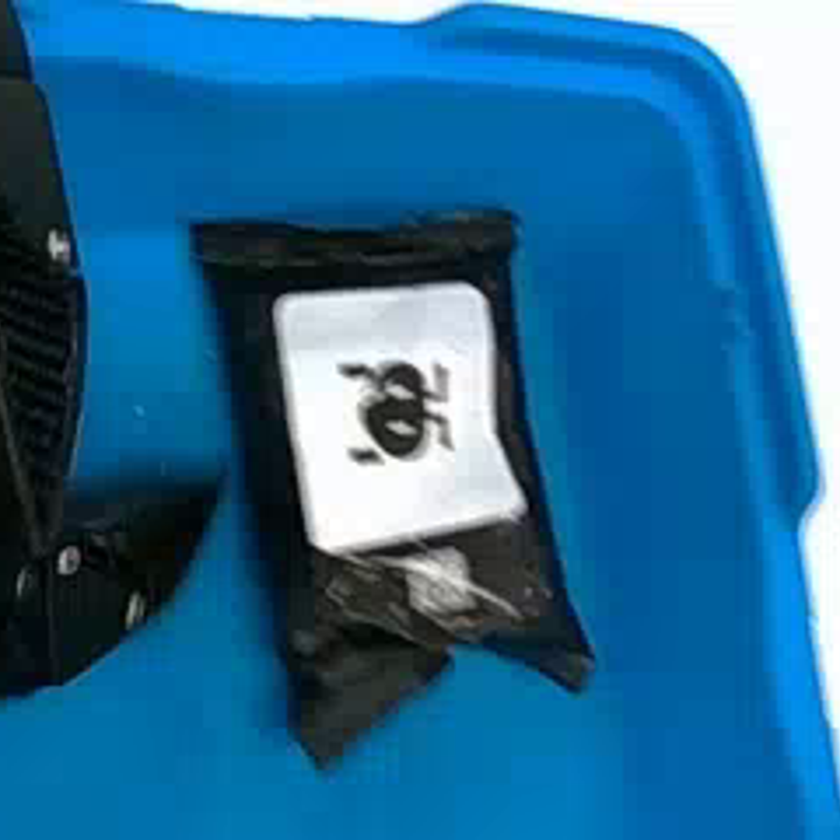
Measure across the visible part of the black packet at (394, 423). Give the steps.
Actual size ≈ 12.1 cm
Endpoints: (354, 228), (446, 667)
Apparent size = √((446 − 354)² + (667 − 228)²) = 449 px
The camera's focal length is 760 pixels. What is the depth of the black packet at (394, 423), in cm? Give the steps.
Depth = focal length × actual size / apparent size = 760 × 12.1 / 449 = 20.5 cm
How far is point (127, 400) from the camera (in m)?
0.197
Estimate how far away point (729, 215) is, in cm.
18.9
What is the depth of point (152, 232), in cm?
20.4
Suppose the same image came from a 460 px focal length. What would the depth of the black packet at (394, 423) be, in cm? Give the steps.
Depth = focal length × actual size / apparent size = 460 × 12.1 / 449 = 12.4 cm
